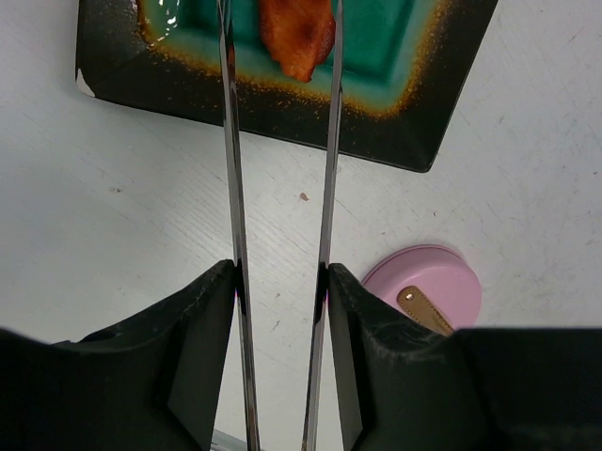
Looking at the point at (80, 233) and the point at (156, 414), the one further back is the point at (80, 233).
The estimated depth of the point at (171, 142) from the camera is twenty-two centimetres.
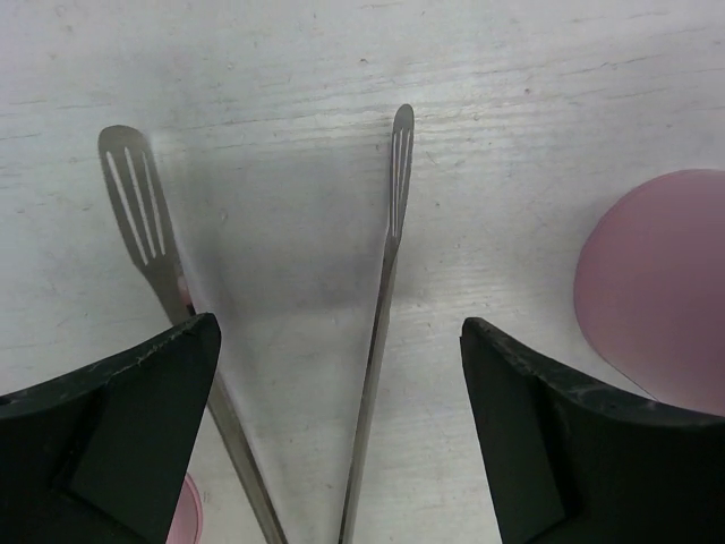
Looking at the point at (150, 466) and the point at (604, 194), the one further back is the point at (604, 194).
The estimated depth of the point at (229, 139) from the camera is twenty centimetres.
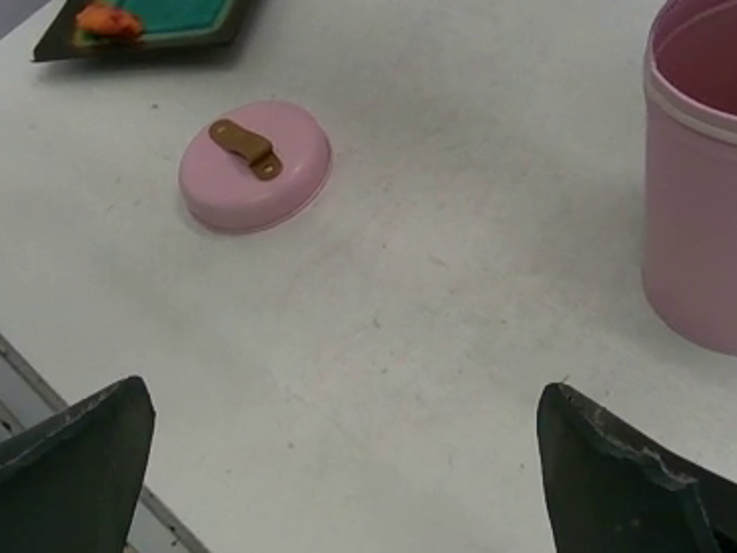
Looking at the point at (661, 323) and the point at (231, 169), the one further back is the point at (231, 169).
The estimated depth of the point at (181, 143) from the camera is sixty-one centimetres.
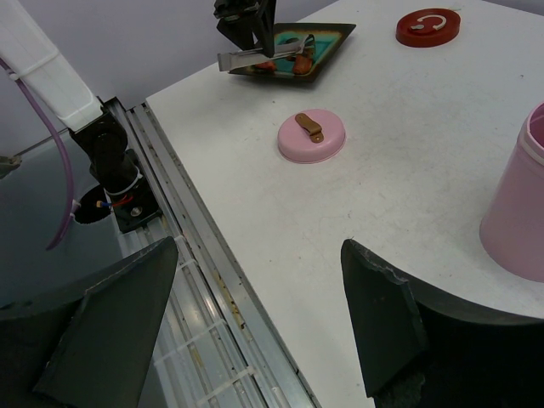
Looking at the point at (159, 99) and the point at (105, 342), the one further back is the point at (159, 99).
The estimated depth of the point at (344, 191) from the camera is forty-seven centimetres.
